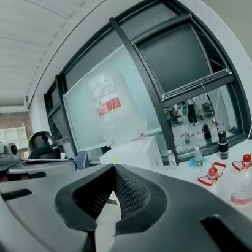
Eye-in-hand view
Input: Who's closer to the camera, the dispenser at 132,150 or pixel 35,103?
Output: the dispenser at 132,150
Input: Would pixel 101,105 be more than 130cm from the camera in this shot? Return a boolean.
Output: false
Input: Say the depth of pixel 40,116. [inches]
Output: approximately 78.8in
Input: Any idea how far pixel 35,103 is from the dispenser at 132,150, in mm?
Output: approximately 3261mm
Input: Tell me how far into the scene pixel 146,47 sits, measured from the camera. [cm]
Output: approximately 98.1cm
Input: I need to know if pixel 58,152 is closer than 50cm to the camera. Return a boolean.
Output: false
